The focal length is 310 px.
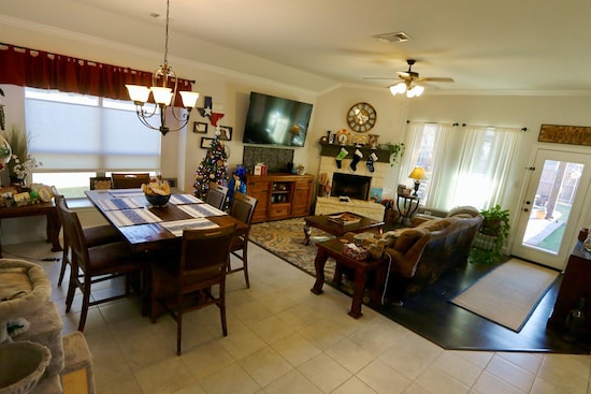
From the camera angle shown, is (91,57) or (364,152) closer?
(91,57)

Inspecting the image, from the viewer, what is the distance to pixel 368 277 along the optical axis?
3381 mm

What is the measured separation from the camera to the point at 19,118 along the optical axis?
11.8 ft

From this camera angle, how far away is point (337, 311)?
311cm

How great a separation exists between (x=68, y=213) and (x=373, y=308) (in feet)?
9.38

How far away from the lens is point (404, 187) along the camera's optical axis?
6.25 meters

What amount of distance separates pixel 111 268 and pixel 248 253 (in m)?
1.93

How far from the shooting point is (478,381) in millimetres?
2359

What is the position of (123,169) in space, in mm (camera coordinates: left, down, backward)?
(2524, -414, -4589)

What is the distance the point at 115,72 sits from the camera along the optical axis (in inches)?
155

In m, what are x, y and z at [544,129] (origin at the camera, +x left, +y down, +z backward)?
(-3.97, -1.08, -4.78)

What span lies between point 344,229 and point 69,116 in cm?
385

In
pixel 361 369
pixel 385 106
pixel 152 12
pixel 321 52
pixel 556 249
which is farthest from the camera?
pixel 385 106

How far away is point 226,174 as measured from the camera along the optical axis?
17.0ft

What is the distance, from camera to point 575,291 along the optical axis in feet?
9.84

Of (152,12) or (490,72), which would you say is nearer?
(152,12)

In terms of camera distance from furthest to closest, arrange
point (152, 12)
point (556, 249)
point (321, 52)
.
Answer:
point (556, 249), point (321, 52), point (152, 12)

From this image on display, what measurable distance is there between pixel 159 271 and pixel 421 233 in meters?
2.50

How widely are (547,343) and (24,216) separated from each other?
5.62 meters

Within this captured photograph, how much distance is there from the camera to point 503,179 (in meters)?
5.18

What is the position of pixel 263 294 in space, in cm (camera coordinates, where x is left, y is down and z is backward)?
(33, 103, -328)

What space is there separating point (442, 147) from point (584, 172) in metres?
2.10

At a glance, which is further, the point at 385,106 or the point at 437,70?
the point at 385,106
